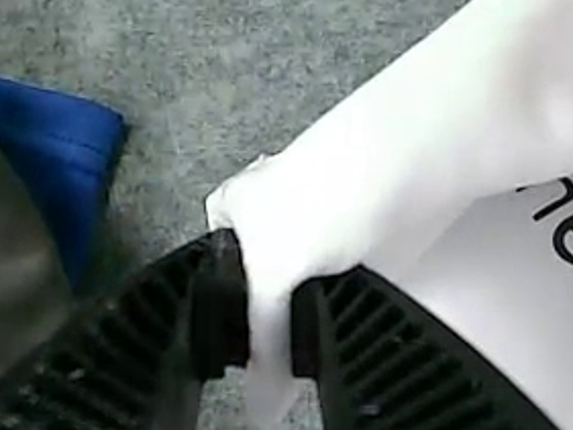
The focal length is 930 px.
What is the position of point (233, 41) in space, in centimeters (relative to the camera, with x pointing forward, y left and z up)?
(25.8, 1.5, 4.9)

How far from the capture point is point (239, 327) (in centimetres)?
12.7

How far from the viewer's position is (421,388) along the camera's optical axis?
0.332ft

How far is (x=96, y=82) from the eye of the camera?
0.27 m

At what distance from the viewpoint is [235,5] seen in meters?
0.26

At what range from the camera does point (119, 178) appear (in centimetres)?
25.9

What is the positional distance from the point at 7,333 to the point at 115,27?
10.1cm

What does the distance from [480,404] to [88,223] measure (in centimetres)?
16.5

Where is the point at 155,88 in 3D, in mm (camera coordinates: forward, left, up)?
(262, 37, 36)

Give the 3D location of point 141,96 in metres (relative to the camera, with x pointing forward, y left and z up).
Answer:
(0.263, 0.041, 0.034)

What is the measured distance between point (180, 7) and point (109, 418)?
189 millimetres

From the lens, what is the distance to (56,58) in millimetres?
276

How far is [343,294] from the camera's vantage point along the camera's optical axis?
123mm

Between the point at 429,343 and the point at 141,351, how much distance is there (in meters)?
0.03

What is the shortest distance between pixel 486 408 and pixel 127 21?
0.20 m

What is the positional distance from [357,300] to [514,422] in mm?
30

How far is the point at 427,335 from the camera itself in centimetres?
11.0

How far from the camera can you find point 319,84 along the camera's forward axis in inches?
9.68
